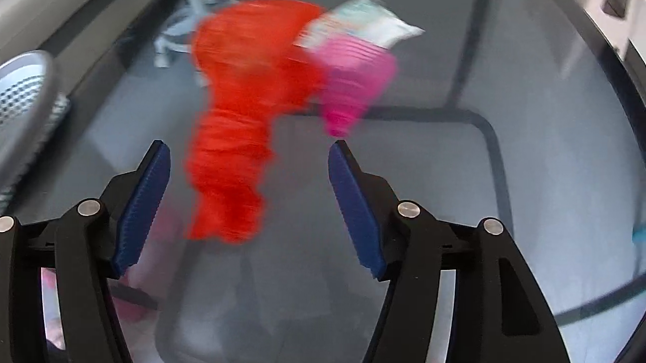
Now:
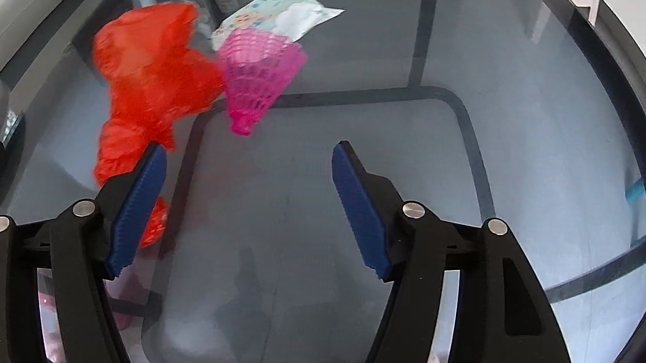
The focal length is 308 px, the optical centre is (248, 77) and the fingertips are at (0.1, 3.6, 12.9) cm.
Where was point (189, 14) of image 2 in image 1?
[309, 13]
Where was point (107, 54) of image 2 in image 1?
[219, 42]
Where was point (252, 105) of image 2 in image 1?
[347, 108]
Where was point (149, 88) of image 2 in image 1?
[265, 81]
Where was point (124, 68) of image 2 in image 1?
[242, 58]
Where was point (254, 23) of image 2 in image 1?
[347, 31]
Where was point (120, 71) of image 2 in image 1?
[235, 60]
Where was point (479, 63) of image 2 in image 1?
[514, 93]
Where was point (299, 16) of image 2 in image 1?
[386, 29]
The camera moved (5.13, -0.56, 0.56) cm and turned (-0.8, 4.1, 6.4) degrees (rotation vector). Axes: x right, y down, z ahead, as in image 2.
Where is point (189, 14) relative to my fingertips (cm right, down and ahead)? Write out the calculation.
Same point in image 1: (309, 13)
Lens distortion: small
Without the rotation = (309, 13) rotated by (0.8, -4.1, -6.4) degrees = (279, 4)
Parallax in x = 279 − 189 = 90 px
Pixels from centre = 279 − 248 = 31 px
Depth = (focal length × move right − pixels from centre × move ahead) / parallax = (308 × 5.13 − 31 × 0.56) / 90 = (1580.04 − 17.36) / 90 = 1562.68 / 90 = 17.4 cm
Right of the camera = (x − centre x) × depth / focal length = (189 − 248) × 17.4 / 308 = -3.3 cm
Down from the camera = (y − centre y) × depth / focal length = (14 − 77) × 17.4 / 308 = -3.6 cm
From the fingertips = (right, down, depth) − fingertips = (-3.3, -3.6, 17.4) − (0.1, 3.6, 12.9) = (-3.4, -7.2, 4.5) cm
Between the fingers? no
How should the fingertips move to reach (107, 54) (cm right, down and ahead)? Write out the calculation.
Same point in image 1: (219, 42)
Lens distortion: too large to triangulate
Depth ≈ 16.7 cm
Right of the camera ≈ -8.2 cm
Down from the camera ≈ -1.4 cm
From the fingertips = (right, down, depth) − fingertips = (-8.2, -1.4, 16.7) − (0.1, 3.6, 12.9) = (-8.3, -5.0, 3.8) cm
Between the fingers? no
